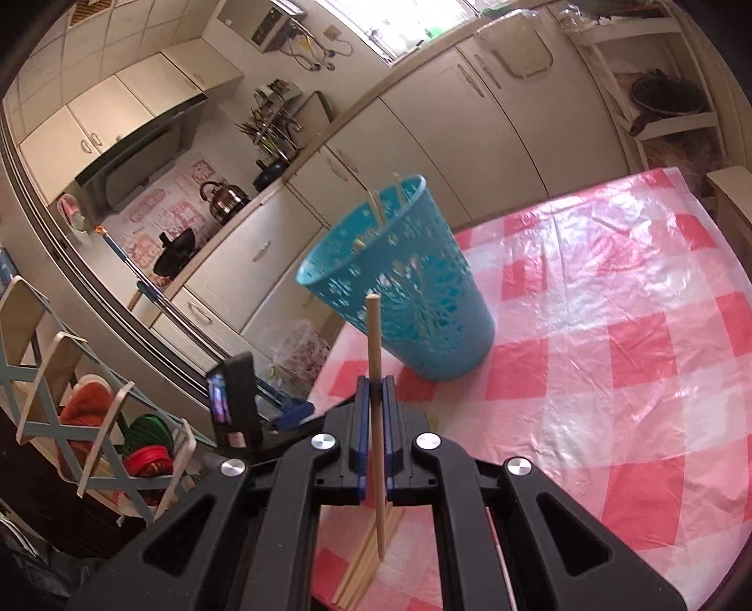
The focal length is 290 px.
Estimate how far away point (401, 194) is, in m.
0.240
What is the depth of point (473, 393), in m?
0.234
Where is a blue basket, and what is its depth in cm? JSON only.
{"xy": [437, 323], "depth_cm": 21.8}
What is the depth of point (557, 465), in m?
0.143
